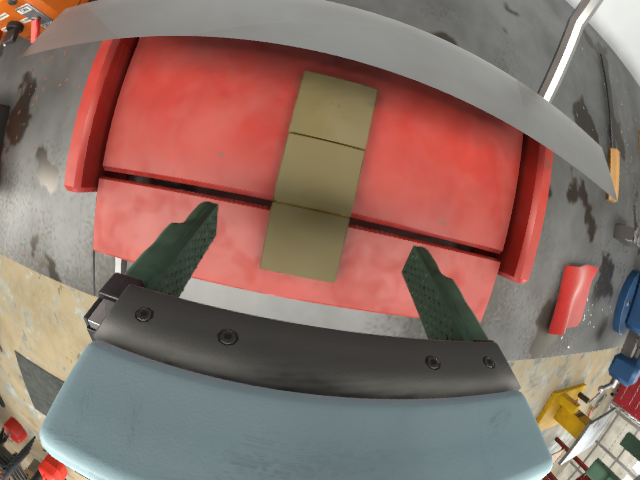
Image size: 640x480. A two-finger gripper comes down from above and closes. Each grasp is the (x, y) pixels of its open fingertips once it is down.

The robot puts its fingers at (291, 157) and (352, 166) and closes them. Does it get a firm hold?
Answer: No

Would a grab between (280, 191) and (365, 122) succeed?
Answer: No

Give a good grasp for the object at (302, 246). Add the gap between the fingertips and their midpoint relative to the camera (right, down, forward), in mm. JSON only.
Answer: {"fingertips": [[266, 164], [370, 187]], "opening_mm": 84, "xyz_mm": [-1, -50, 211]}

